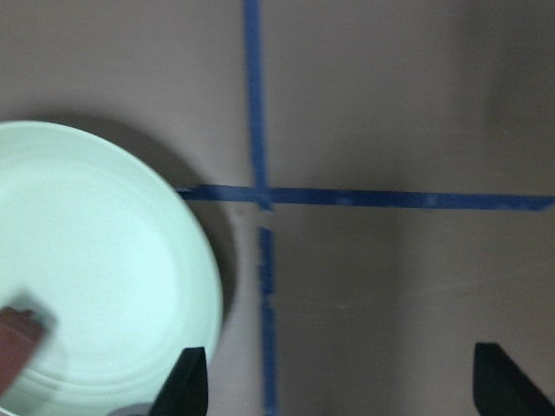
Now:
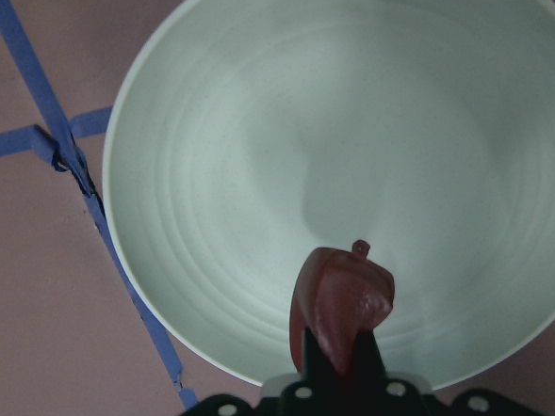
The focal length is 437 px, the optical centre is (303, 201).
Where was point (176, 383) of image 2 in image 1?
out of view
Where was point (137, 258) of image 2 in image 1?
out of view
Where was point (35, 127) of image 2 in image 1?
out of view
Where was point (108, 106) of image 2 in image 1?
out of view
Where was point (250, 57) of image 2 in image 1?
[20, 171]
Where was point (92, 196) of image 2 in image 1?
out of view
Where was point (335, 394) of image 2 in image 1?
on the gripper
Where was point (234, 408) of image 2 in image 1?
on the gripper
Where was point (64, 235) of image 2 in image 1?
out of view
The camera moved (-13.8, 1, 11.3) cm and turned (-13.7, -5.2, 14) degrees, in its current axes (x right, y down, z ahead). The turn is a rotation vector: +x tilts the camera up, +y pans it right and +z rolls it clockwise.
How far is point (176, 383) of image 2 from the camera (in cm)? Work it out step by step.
Same point in image 1: out of view, so can't triangulate
Depth by eye: about 25.2 cm
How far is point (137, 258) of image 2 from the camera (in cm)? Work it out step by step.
Same point in image 1: out of view, so can't triangulate
Depth by eye: about 18.4 cm
